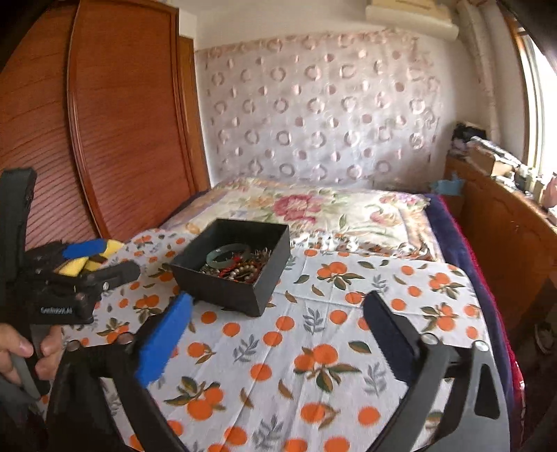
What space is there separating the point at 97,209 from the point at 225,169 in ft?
5.561

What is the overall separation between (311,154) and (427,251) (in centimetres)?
152.1

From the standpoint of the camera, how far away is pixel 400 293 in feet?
0.803

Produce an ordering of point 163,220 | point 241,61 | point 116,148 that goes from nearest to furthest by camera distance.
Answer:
point 116,148 → point 163,220 → point 241,61

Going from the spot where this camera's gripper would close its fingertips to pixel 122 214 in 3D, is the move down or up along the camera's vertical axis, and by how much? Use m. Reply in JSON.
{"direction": "up", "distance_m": 0.134}

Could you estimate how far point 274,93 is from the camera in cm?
168.1

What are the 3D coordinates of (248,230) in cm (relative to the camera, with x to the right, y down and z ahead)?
(-4.5, -0.7, 33.4)

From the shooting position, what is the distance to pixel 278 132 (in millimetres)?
1888

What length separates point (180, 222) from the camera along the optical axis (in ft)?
3.043

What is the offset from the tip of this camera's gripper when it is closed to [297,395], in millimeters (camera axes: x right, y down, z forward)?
(17, 112, 28)

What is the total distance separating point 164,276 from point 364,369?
31.7 centimetres

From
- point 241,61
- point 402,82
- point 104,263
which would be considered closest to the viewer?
point 104,263

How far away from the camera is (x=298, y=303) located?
258 millimetres

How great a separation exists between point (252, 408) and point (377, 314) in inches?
5.94

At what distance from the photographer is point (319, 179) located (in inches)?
79.84

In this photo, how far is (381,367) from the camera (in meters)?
0.167

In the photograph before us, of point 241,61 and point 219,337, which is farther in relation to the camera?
point 241,61

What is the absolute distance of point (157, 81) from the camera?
820mm

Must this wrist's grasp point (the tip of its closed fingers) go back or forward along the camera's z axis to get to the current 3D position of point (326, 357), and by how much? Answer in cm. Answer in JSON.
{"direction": "forward", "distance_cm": 6.0}

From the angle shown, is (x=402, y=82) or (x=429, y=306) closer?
(x=429, y=306)

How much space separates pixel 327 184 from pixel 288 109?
0.823 meters

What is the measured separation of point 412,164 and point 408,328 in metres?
2.069

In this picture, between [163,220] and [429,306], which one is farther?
[163,220]

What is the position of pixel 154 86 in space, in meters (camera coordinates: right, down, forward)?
(-0.672, -0.808, 0.811)

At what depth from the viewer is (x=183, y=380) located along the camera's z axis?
17.1cm

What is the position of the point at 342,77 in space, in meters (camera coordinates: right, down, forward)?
(0.569, -1.375, 1.437)

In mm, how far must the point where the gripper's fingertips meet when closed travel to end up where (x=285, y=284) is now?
160
